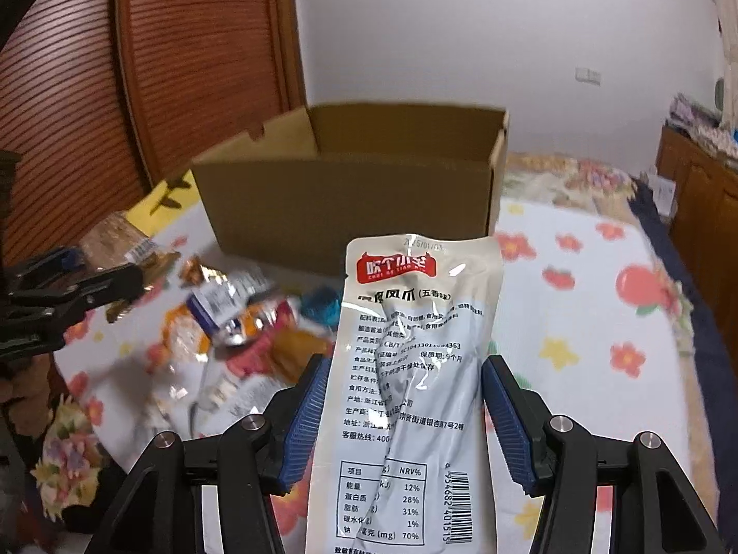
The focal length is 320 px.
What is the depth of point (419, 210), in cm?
21.8
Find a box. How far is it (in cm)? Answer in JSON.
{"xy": [326, 176], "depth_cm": 22.3}
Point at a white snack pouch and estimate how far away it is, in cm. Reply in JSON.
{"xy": [401, 510], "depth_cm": 7.7}
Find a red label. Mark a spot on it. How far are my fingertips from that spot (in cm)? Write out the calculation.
Where the fingertips would meet: pixel (409, 366), depth ≈ 12.9 cm
Red label: pixel (372, 268), depth ≈ 14.0 cm
Ahead = object depth − fingertip depth = 14.0 − 12.9 = 1.1 cm
Right of the fingertips ≈ -1.6 cm
Down from the fingertips ≈ -4.1 cm
Straight-line distance = √(ahead² + right² + down²) = √(1.1² + (-1.6)² + (-4.1)²) = 4.5 cm
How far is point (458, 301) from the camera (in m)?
0.126
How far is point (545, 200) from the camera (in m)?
0.974
